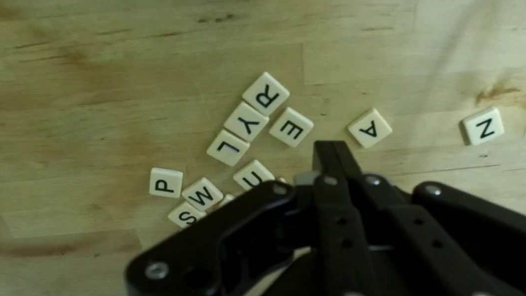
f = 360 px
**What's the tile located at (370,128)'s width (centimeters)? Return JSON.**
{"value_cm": 2.0}

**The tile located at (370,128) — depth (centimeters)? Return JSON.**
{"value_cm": 20.8}

